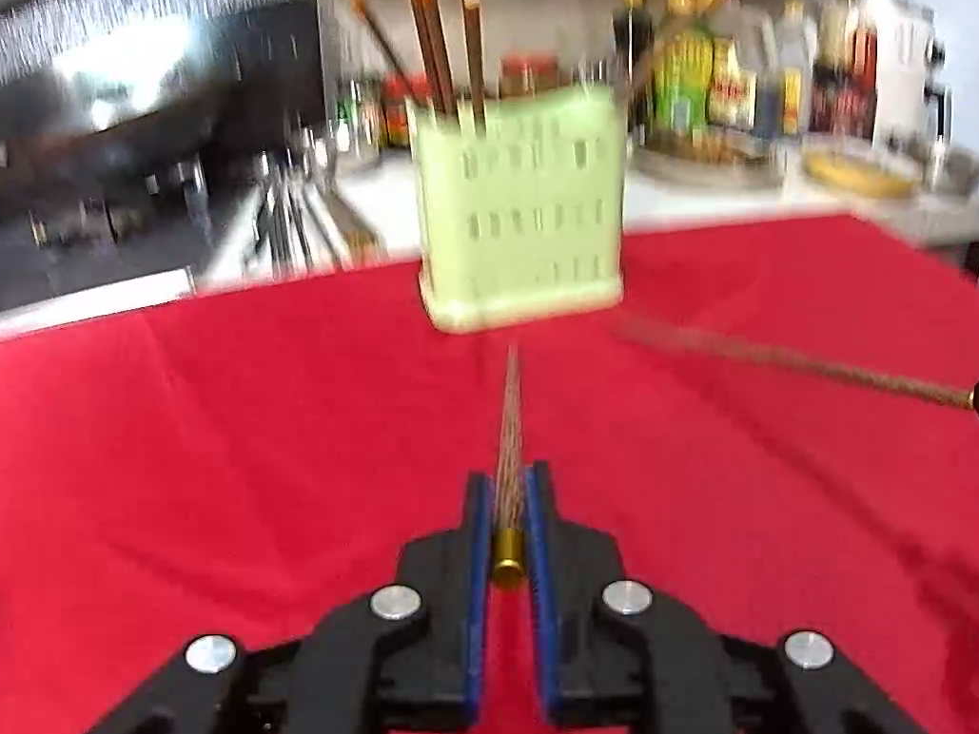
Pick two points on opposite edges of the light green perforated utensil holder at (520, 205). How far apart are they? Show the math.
Physical size ≈ 13.5 cm
Edges: (420, 216), (621, 203)
Size in the image = sqrt((621 - 420)^2 + (216 - 203)^2) = 201 px
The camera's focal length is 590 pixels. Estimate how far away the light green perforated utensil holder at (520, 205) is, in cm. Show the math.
Depth = focal length * physical size / size in the image = 590 * 13.5 / 201 = 39.6 cm
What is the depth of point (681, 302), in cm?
40.7
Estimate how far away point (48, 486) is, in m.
0.26
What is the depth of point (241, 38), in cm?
70.8
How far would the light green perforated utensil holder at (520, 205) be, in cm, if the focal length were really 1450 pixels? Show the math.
Depth = focal length * physical size / size in the image = 1450 * 13.5 / 201 = 97.4 cm
